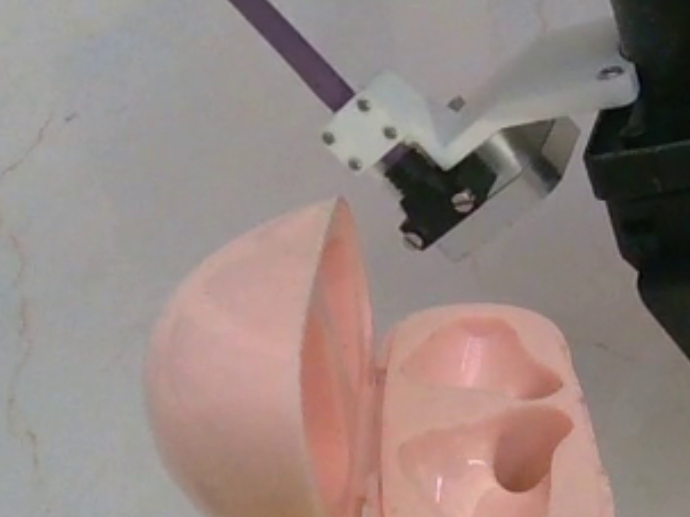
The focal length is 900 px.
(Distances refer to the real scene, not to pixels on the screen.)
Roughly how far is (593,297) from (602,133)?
0.454ft

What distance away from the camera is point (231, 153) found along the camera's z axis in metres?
0.410

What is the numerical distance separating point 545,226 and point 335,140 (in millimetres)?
149

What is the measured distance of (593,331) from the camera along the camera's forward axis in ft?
0.985

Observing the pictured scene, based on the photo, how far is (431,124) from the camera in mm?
216

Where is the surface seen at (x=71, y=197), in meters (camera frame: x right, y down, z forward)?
(-0.115, -0.026, 0.405)

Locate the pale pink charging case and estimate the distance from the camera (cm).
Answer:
(486, 502), 7.8 cm

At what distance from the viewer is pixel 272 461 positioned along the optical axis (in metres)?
0.067

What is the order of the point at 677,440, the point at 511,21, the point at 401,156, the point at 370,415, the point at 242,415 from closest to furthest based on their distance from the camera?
the point at 242,415 → the point at 370,415 → the point at 401,156 → the point at 677,440 → the point at 511,21

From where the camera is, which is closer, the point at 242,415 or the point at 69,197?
the point at 242,415

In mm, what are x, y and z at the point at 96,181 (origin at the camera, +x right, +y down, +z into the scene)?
(-106, -34, 411)

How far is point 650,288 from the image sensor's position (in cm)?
18.9

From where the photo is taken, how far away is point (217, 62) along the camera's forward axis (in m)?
0.472

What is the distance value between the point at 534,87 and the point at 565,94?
0.037ft

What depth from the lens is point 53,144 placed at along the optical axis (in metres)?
0.437

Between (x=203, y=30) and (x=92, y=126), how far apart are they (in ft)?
0.302

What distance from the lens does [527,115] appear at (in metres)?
0.200
